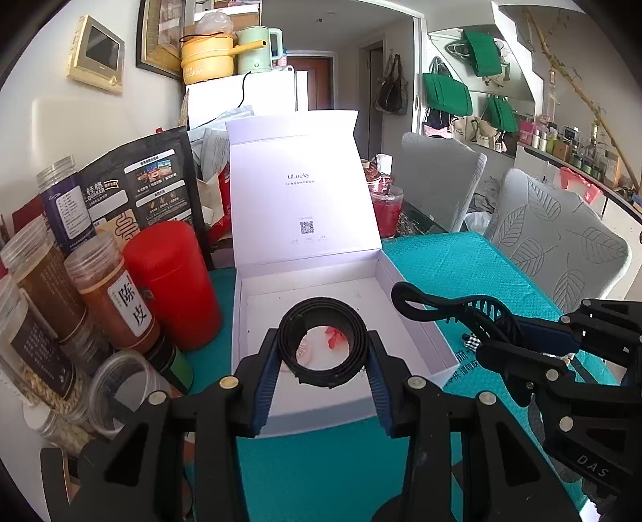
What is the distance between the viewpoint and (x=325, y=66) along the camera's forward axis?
2871 millimetres

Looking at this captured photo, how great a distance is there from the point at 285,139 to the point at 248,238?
0.192 m

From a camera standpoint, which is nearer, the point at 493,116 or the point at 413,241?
the point at 413,241

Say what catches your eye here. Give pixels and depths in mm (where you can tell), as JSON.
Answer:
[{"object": "box lid", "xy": [305, 193], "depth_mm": 371}, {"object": "clip", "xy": [441, 303]}, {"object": "teal table", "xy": [462, 257], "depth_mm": 437}, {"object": "black pouch", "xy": [149, 189], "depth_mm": 282}, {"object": "black ring", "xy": [322, 341]}, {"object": "red canister", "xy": [173, 285], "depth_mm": 231}]

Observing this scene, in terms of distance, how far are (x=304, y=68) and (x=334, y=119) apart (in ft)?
12.429

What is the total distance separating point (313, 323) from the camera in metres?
0.122

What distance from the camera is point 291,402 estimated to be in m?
0.239

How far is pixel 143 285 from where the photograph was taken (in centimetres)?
21.2

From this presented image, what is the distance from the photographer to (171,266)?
22.5 cm

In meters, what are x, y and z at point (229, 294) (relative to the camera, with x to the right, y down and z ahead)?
(-0.146, 0.038, 0.381)

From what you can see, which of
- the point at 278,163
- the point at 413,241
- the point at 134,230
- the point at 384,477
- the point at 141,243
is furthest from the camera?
the point at 413,241

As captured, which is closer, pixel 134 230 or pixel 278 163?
pixel 134 230

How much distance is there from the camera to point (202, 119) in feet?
2.556

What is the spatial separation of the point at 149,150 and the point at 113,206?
9.8 cm

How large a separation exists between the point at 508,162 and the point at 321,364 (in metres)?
2.247

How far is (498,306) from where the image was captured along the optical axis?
0.106 metres

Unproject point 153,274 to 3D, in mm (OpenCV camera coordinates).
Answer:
(-172, 3, 212)

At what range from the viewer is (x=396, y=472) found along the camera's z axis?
6.71 inches
